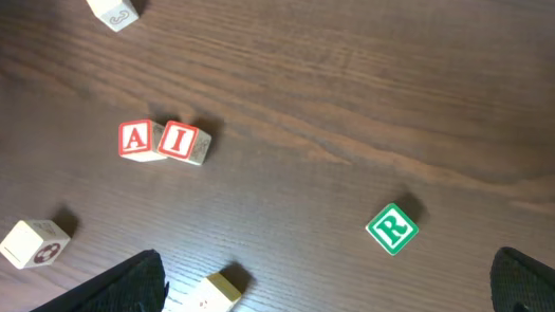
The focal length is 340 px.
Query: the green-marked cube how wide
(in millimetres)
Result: about 30 mm
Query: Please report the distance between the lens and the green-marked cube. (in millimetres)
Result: about 267 mm
